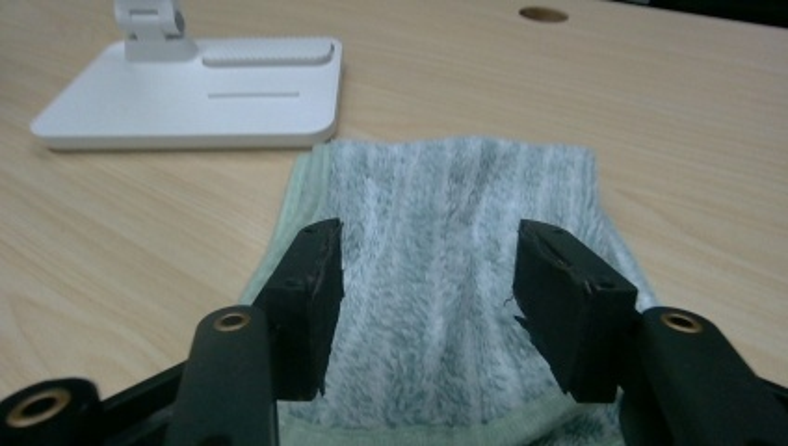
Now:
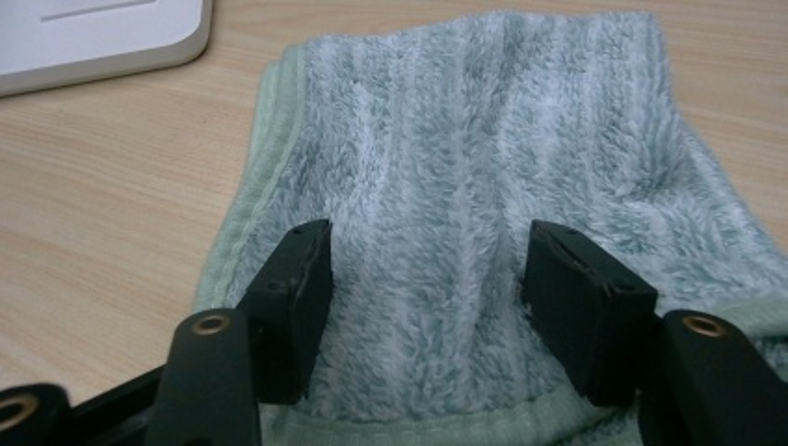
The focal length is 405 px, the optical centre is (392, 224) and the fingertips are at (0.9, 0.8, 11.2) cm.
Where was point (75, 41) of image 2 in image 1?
[233, 118]
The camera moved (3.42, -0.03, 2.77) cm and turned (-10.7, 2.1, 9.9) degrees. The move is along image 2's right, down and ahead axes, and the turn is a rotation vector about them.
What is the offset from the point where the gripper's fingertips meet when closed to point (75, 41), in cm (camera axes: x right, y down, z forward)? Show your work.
Match in image 1: (233, 118)
Lens distortion: small
With the camera's turn undone = (233, 118) rotated by (10.7, -2.1, -9.9) degrees = (181, 64)
Parallax in x = 181 - 75 = 106 px
Pixels from centre = 181 - 392 = -211 px
Depth = (focal length * move right - pixels from centre * move ahead) / parallax = (405 * 3.42 - (-211) * 2.77) / 106 = (1385.1 - (-584.47)) / 106 = 1969.57 / 106 = 18.6 cm
Right of the camera: about -14.7 cm
Down from the camera: about -8.5 cm
Offset = (right, down, depth) - fingertips = (-14.7, -8.5, 18.6) - (0.9, 0.8, 11.2) = (-15.6, -9.3, 7.4) cm
Between the fingers? no
